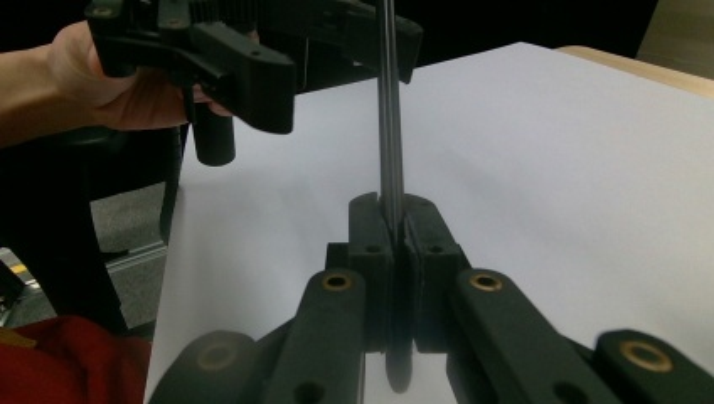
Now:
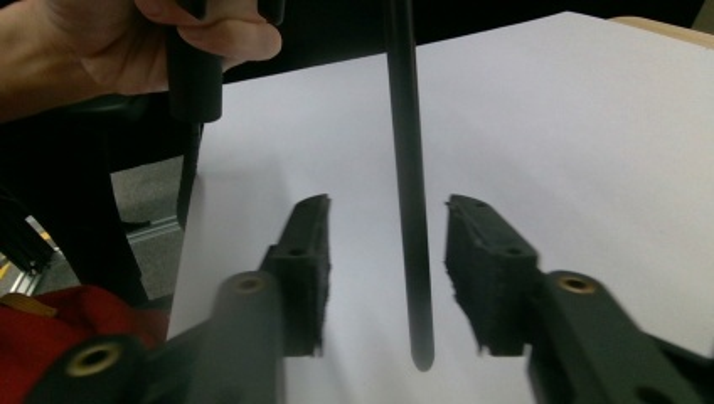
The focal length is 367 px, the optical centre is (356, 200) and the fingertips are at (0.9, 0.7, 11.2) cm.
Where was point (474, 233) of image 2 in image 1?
[407, 232]
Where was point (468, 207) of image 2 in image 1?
[412, 206]
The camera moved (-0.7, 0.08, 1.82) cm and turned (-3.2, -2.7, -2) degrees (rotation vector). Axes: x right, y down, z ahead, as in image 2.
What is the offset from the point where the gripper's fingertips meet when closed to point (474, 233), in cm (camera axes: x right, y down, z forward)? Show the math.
Same point in image 1: (407, 232)
Lens distortion: small
With the camera's turn undone = (407, 232) rotated by (3.2, 2.7, 2) degrees = (424, 214)
Disparity in x = 424 - 474 = -50 px
Pixels from centre = 424 - 356 = 68 px
Depth = (focal length · move right - pixels from centre · move ahead) / disparity = (367 · (-0.7) - 68 · 1.82) / (-50) = (-256.9 - 123.76) / (-50) = -380.66 / (-50) = 7.6 cm
Right of the camera = (x - centre x) · depth / focal length = (474 - 356) · 7.6 / 367 = 2.4 cm
Down from the camera = (y - centre y) · depth / focal length = (233 - 200) · 7.6 / 367 = 0.7 cm
Offset = (right, down, depth) - fingertips = (2.4, 0.7, 7.6) - (0.9, 0.7, 11.2) = (1.5, 0.0, -3.6) cm
Between the fingers? maybe
